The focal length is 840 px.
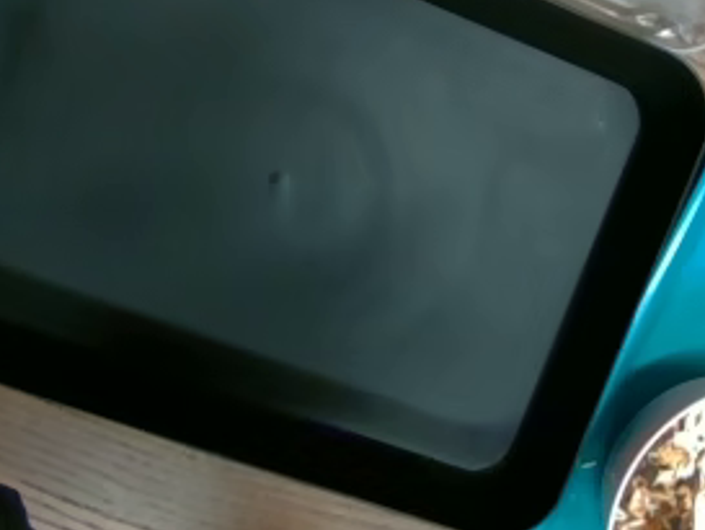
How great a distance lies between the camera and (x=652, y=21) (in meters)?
0.313

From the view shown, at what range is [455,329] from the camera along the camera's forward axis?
0.330 meters

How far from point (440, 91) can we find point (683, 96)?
89 millimetres

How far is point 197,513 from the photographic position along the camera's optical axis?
34.1 centimetres

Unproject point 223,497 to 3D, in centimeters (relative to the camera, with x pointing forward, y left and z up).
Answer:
(34.1, 5.0, -9.1)

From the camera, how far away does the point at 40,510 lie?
1.116 ft

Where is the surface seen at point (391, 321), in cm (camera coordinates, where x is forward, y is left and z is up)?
(33.0, -1.6, -2.2)

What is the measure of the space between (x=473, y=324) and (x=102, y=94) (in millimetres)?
164

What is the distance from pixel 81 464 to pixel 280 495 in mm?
77

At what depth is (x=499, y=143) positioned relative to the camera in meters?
0.319

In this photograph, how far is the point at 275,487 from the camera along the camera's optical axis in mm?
340

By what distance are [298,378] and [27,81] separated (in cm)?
14.8

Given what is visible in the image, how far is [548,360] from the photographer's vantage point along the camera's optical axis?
33.2cm

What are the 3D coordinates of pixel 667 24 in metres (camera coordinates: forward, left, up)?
(0.313, -0.123, 0.093)

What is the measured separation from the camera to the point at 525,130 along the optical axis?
318mm

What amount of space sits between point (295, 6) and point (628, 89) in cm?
13.0

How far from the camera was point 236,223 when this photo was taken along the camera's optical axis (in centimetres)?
32.3

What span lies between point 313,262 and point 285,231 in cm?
1.6
